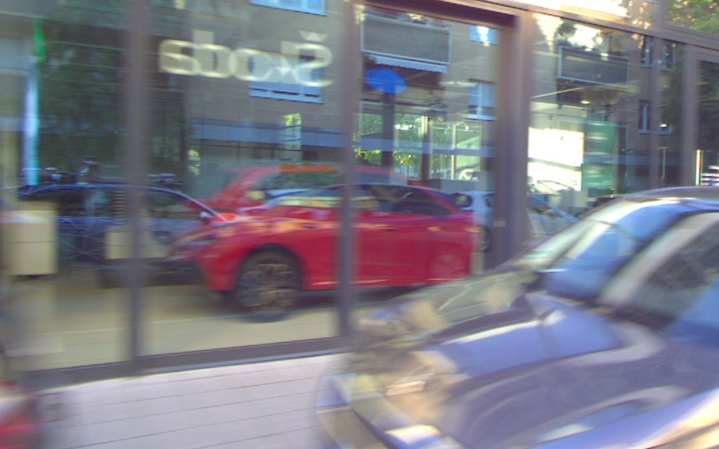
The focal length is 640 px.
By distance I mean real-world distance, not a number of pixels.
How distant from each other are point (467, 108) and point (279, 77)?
23.4ft

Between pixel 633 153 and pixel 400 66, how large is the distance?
34.2 feet

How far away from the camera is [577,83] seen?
2652 cm

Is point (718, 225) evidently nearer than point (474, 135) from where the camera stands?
Yes

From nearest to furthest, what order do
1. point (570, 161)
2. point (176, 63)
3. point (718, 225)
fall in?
point (718, 225) → point (176, 63) → point (570, 161)

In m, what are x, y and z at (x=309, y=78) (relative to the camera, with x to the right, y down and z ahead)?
(-1.58, -4.58, 21.16)

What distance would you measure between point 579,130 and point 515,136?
66.7 feet

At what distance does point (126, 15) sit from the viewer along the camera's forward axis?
4.55m

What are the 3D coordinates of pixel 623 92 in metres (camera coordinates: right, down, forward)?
(11.24, -5.47, 26.02)

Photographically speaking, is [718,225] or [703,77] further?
[703,77]

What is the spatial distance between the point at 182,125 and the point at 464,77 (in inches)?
405

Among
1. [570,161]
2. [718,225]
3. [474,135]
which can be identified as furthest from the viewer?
[570,161]

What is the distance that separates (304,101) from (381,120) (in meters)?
2.70

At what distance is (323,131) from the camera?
67.4ft

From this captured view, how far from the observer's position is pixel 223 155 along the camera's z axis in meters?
20.2

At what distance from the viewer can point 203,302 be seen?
7.44 meters

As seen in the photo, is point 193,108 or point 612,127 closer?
point 193,108

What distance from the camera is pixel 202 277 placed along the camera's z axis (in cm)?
722

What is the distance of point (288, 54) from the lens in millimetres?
20851

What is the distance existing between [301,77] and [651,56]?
15.6 meters

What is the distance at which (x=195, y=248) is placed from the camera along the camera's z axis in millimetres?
7245

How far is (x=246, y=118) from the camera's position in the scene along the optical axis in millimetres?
20219

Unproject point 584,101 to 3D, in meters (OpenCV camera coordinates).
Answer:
(9.72, -5.12, 26.64)
